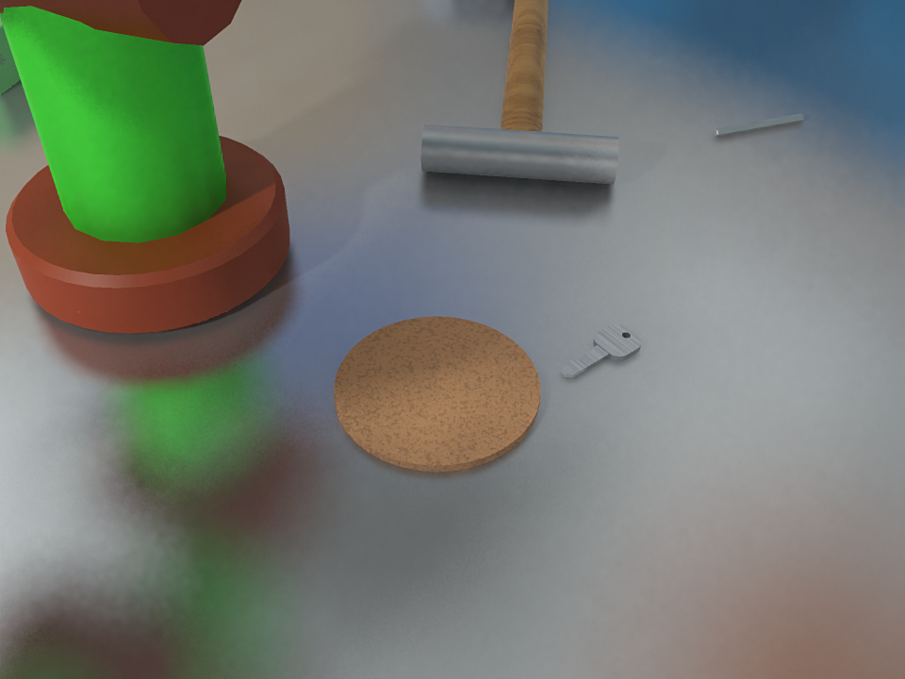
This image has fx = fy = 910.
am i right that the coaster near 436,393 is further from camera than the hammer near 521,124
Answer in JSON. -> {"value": false}
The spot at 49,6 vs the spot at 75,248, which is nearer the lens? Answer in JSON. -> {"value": "spot at 49,6"}
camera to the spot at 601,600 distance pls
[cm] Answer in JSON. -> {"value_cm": 32.9}
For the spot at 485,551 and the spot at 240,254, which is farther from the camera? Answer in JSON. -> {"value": "spot at 240,254"}
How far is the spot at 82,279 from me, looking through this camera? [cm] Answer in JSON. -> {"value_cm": 40.4}
